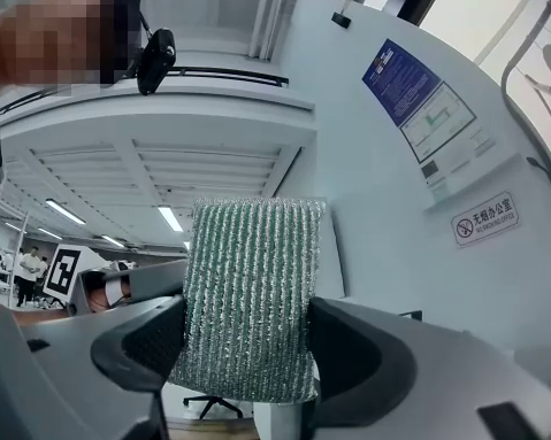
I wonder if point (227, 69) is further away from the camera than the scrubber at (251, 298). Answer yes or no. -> yes
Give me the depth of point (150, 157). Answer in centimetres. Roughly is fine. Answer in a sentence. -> Point (150, 157) sits about 177cm away.
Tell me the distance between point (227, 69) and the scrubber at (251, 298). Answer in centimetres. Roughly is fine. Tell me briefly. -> 282cm
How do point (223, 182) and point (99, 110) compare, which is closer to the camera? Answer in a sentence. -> The closer one is point (99, 110).
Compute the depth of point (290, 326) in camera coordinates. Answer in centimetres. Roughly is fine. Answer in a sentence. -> The depth is 8cm.
